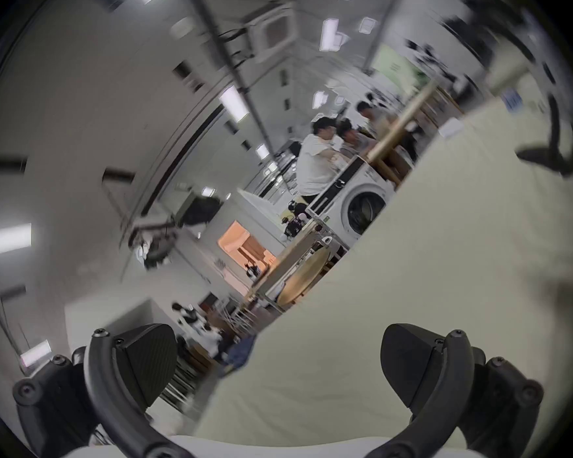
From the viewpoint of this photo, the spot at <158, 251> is 465 centimeters away.
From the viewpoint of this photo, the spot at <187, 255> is 570 centimeters away.
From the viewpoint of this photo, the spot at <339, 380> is 29 centimeters away.
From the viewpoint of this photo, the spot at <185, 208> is 470 centimeters away.
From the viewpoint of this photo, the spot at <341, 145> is 205 centimeters away.
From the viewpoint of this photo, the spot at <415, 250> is 40 centimeters away.
